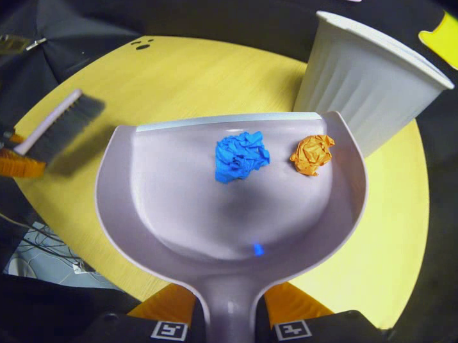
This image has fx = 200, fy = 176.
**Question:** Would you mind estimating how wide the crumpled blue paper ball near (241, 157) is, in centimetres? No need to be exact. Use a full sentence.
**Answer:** The physical width of the crumpled blue paper ball near (241, 157) comes out to 4 cm.

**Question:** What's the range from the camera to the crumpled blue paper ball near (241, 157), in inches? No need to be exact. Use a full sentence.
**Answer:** The camera is separated from the crumpled blue paper ball near (241, 157) by 7 in.

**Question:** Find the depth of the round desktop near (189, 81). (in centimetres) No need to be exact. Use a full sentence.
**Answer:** Relative to the camera, the round desktop near (189, 81) sits at a depth of 33 cm.

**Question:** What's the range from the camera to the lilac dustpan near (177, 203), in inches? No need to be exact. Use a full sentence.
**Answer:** From the viewpoint of this photo, the lilac dustpan near (177, 203) is 6 in away.

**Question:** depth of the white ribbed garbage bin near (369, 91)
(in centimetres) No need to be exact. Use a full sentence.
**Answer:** The z-distance from the camera to the white ribbed garbage bin near (369, 91) is 15 cm.

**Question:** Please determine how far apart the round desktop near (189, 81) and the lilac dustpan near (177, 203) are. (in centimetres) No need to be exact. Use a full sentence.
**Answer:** The direct distance between the round desktop near (189, 81) and the lilac dustpan near (177, 203) works out to 28 cm.

